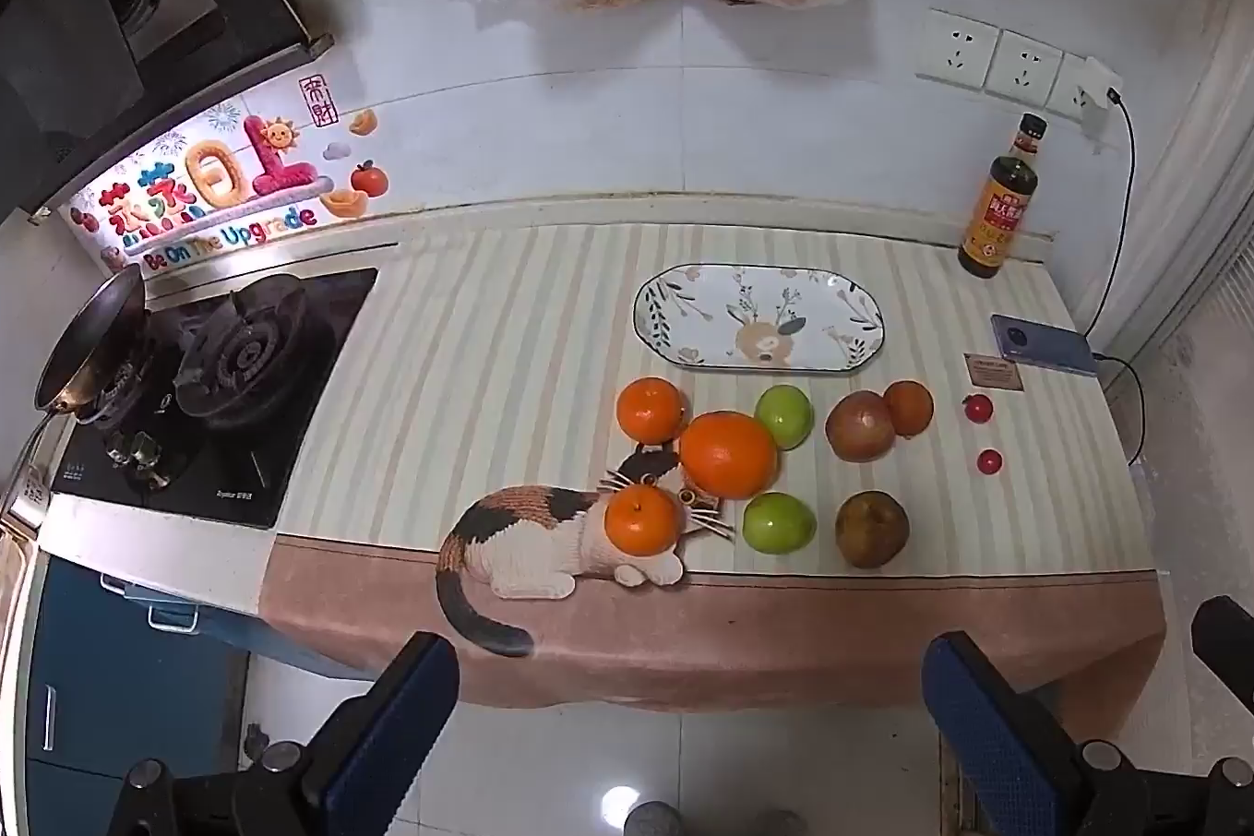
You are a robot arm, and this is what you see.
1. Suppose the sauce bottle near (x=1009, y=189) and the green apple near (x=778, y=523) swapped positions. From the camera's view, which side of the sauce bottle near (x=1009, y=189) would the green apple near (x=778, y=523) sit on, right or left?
Right.
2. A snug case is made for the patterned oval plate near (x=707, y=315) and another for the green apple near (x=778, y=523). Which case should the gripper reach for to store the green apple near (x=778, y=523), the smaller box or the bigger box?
The smaller box.
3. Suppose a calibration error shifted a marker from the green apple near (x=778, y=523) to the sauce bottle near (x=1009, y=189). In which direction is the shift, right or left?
Right.
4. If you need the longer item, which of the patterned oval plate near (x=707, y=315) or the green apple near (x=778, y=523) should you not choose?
The green apple.
